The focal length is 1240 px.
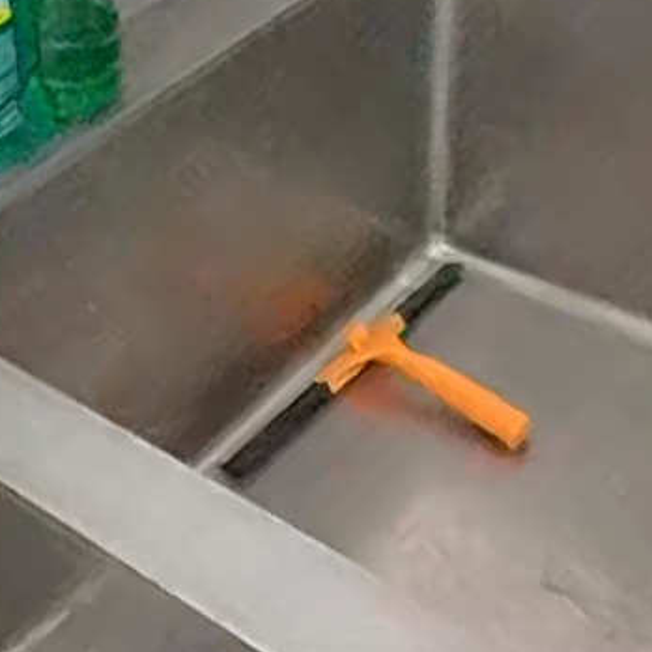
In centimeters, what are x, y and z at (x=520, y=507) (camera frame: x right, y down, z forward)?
(13.1, 12.2, 85.2)

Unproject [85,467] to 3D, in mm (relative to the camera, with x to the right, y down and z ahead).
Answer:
(-92, 55, 472)

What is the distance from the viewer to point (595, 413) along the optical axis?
0.872 meters

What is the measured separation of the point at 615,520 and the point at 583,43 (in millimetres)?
347

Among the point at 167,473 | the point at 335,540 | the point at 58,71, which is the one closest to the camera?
the point at 167,473

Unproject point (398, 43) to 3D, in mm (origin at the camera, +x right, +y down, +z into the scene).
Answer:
(53, -206, 908)

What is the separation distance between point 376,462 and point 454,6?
0.325 m

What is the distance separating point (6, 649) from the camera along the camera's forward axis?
0.682m

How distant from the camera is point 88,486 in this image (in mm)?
464

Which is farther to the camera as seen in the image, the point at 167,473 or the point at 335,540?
the point at 335,540

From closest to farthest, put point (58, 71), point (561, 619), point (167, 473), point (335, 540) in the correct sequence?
point (167, 473) → point (58, 71) → point (561, 619) → point (335, 540)

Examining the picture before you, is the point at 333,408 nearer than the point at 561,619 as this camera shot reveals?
No

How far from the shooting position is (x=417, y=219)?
99.5 centimetres

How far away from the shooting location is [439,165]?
0.964 meters

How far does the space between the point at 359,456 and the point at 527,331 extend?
0.172 metres

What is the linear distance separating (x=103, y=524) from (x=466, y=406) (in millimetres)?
470

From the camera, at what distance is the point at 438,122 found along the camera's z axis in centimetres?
93.6

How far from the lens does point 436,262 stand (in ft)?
3.288

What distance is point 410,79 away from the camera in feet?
3.027

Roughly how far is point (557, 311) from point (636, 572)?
0.230 meters

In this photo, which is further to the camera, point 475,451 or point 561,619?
point 475,451

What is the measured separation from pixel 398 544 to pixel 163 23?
386 mm

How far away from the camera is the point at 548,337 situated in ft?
3.103
